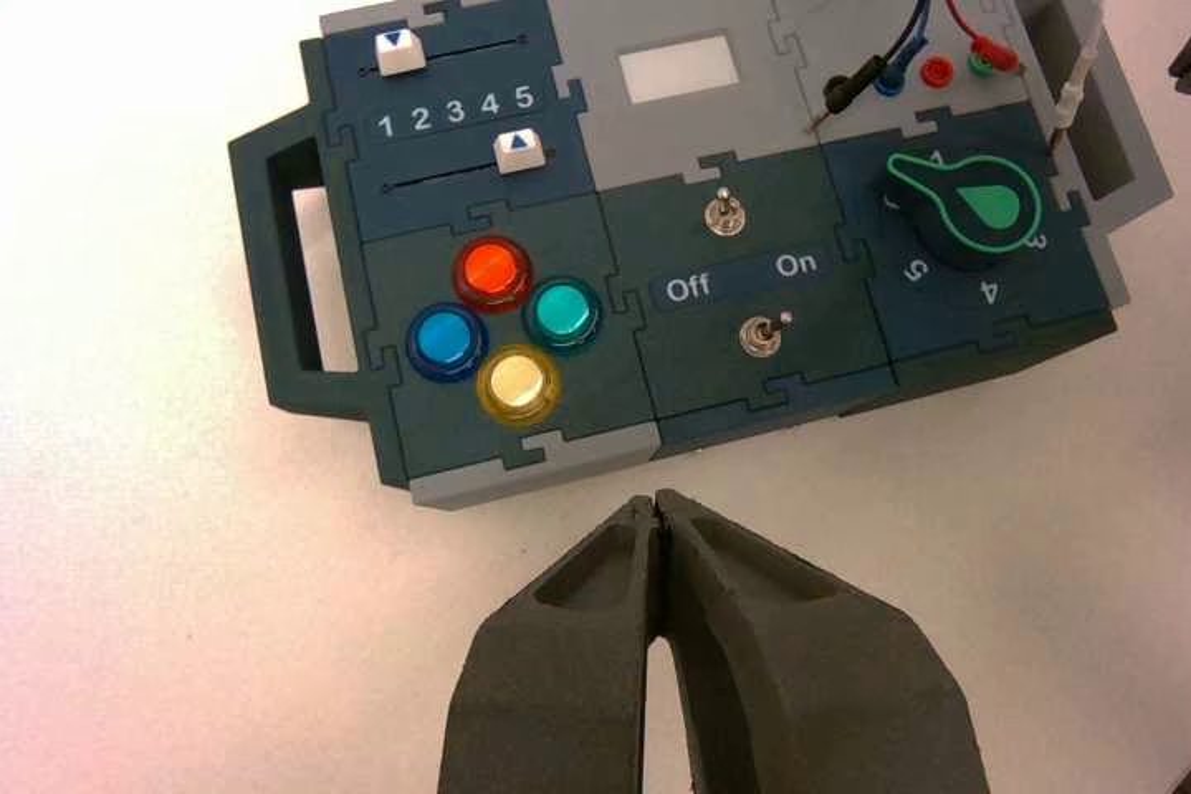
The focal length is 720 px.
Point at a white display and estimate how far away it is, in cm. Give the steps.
Position in the image: (679, 70)
Endpoints: (625, 80), (733, 58)
Size in pixels = √((733 − 625)² + (80 − 58)²) = 110 px
Actual size ≈ 4.9 cm
Distance from the camera = focal length × actual size ÷ size in pixels = 720 × 4.9 ÷ 110 = 32.1 cm
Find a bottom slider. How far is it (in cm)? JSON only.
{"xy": [521, 149], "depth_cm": 28.5}
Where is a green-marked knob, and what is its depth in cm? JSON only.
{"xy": [966, 202], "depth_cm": 28.1}
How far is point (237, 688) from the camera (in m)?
0.338
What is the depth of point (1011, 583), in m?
0.360
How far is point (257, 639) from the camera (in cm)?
34.3
